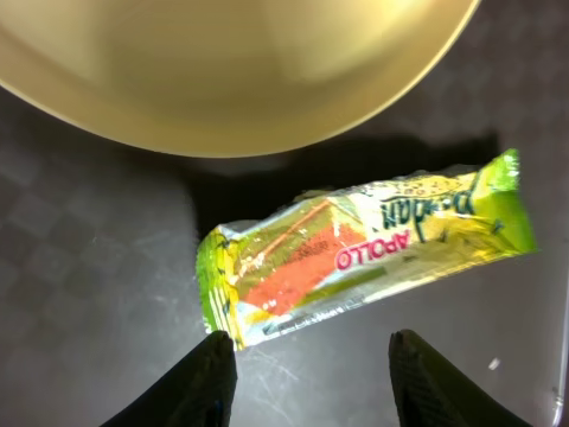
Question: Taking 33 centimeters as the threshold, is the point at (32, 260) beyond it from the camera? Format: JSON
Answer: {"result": false}

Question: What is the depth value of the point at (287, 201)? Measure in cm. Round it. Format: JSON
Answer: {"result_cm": 15}

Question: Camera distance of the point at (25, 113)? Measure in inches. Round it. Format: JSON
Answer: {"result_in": 5}

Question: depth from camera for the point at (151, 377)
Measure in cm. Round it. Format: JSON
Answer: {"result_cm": 16}

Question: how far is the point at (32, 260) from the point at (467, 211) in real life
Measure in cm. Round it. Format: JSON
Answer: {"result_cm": 16}

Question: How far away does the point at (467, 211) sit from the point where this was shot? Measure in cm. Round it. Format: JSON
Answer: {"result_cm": 15}

